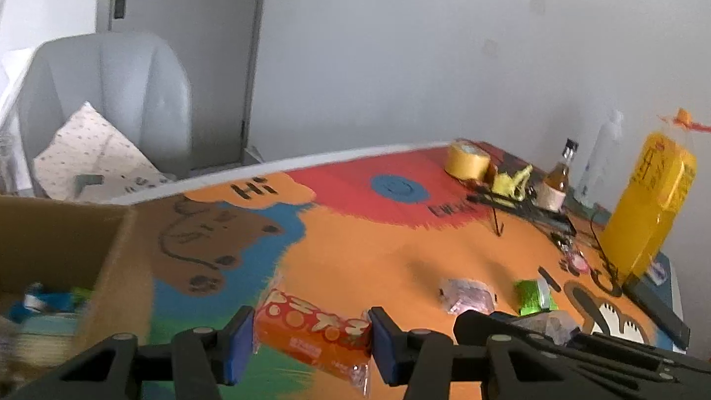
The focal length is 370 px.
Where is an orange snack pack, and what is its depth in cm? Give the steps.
Position in the image: (326, 341)
Edge pixels: (306, 363), (332, 313)
Span in pixels = sqrt((332 - 306)^2 + (363 - 313)^2) = 56 px
Actual span: about 2.2 cm
Depth = focal length * actual span / span in pixels = 370 * 2.2 / 56 = 14.5 cm
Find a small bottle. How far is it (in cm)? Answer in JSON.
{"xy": [551, 194], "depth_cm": 55.6}
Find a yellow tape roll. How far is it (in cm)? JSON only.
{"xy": [465, 161], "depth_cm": 60.6}
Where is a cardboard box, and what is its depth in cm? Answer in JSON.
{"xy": [0, 245], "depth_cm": 21.2}
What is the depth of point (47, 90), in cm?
67.9
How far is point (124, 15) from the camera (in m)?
1.318
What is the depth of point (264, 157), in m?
2.005
